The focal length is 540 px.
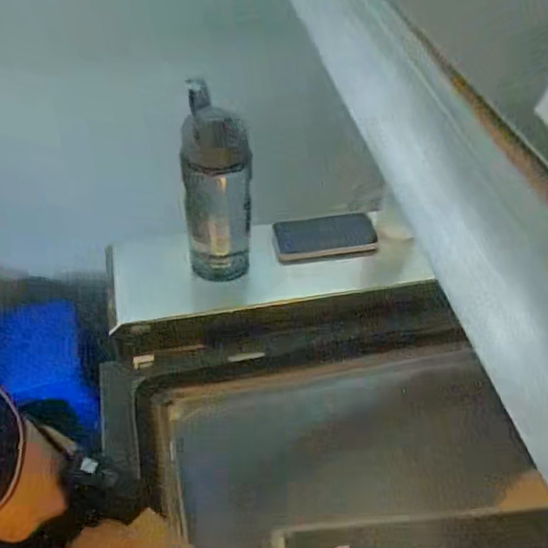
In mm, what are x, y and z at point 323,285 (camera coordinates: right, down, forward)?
(80, 20, 868)

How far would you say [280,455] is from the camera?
0.71 m

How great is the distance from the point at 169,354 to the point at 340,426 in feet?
0.85

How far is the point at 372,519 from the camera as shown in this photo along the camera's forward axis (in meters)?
0.62

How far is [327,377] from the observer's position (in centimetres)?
74.7

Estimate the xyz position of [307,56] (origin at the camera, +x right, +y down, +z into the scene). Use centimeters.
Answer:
(3.7, -23.9, 61.3)

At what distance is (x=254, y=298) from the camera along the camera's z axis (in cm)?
83.9

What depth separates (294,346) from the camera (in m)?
0.79

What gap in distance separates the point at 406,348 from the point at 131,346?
395 millimetres

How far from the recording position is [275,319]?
787mm

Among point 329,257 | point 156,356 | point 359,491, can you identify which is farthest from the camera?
point 329,257

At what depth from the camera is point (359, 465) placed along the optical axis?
697mm

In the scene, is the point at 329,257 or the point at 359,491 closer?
the point at 359,491

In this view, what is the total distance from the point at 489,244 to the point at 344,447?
38.5cm

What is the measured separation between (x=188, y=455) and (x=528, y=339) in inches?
22.54

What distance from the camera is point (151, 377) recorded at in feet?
2.38

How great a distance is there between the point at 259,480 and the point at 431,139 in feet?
1.63

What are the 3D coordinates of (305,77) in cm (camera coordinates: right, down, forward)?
(3.9, -24.2, 68.6)

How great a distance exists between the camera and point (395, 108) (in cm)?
67.4

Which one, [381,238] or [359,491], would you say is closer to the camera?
[359,491]

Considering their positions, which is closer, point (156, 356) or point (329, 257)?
point (156, 356)

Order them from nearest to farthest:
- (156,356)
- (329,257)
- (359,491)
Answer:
(359,491), (156,356), (329,257)

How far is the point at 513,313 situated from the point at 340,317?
301 millimetres
